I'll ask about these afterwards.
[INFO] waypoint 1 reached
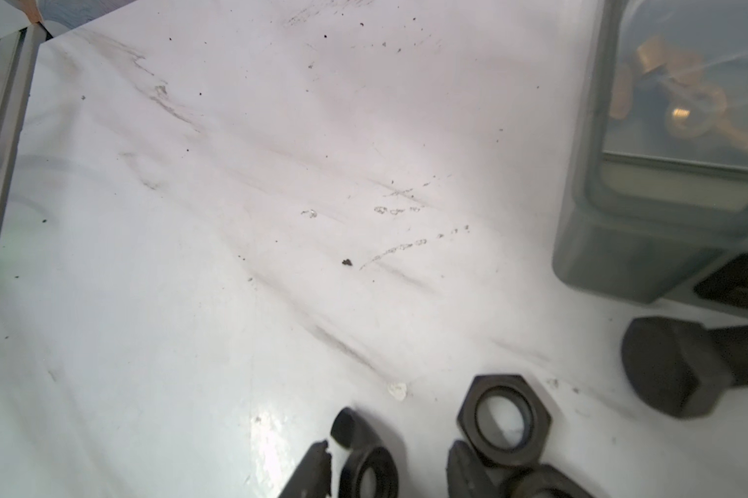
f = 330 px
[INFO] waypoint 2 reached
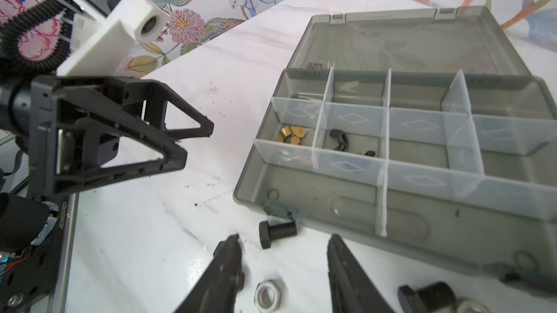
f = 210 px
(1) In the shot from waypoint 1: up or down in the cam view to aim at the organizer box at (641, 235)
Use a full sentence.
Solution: To face the organizer box at (641, 235) head-on, the arm should shift in its camera frame up.
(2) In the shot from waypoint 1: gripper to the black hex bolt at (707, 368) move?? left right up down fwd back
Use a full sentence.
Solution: The arm brings its fingertips to the black hex bolt at (707, 368) by translating the gripper 0.081 m right, 0.030 m up and 0.000 m forward.
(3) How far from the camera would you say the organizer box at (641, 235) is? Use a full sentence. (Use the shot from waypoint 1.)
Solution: The organizer box at (641, 235) sits 0.082 m from the camera.
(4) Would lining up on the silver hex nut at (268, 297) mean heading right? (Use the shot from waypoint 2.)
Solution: No
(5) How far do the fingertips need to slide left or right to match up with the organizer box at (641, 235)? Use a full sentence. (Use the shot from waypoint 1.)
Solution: In the left-right direction, the organizer box at (641, 235) is displaced from the claw by 0.065 m right.
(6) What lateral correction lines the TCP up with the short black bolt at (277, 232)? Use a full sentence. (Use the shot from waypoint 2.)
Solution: With respect to the gripper tips, the lateral displacement of the short black bolt at (277, 232) is 0.002 m left.
